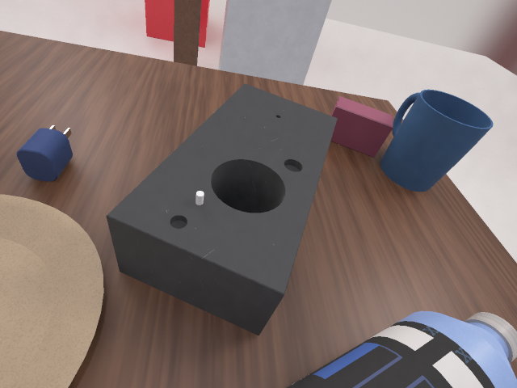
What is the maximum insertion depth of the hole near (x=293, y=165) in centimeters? 0.6
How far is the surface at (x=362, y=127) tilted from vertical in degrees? 0
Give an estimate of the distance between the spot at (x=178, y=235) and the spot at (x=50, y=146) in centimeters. 15.3
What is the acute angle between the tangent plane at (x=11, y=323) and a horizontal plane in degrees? 0
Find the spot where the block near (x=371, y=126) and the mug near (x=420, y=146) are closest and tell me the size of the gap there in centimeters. 0.6
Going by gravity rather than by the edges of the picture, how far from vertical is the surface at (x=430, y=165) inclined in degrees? 3
